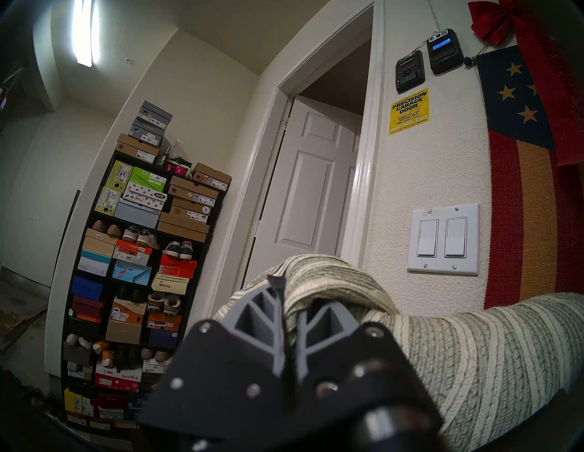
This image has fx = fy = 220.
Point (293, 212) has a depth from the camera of 1.28 meters.
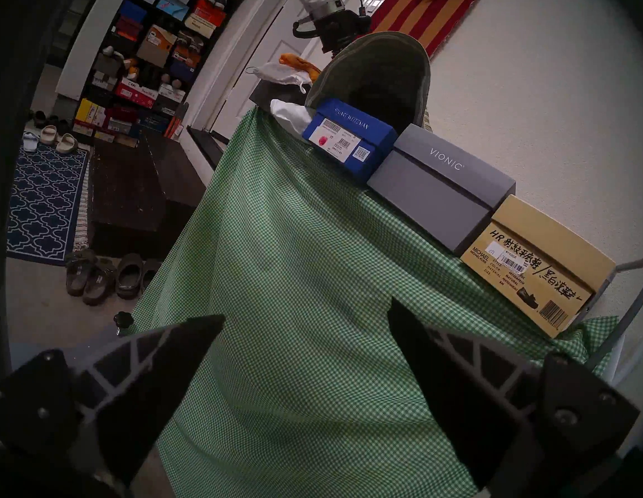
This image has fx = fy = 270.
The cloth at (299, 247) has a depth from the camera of 0.52 meters.
